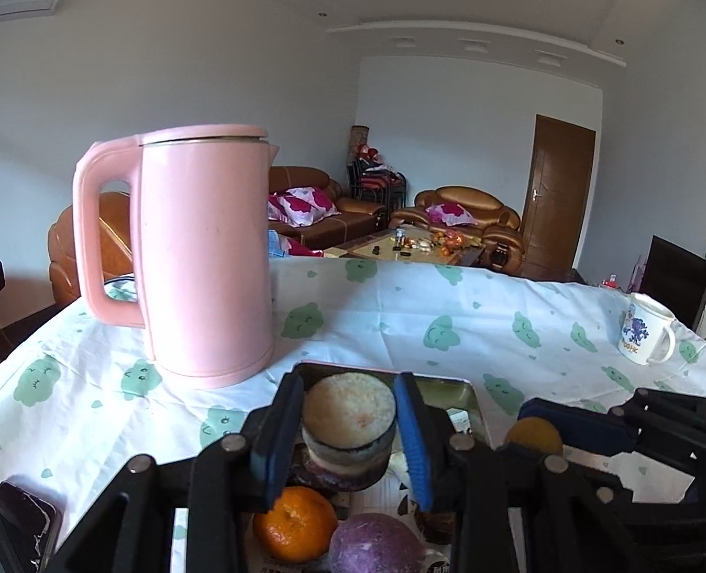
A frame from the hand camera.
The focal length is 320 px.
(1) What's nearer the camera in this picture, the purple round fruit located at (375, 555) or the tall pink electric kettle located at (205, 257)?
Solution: purple round fruit
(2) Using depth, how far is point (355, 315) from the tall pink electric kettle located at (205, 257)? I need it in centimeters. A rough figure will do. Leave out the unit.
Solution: 21
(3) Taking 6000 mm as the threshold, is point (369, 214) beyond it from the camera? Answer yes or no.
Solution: no
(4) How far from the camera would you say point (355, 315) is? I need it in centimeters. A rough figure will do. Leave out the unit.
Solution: 40
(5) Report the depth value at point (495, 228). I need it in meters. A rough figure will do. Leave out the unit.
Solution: 3.37
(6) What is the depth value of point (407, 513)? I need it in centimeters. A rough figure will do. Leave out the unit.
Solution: 17
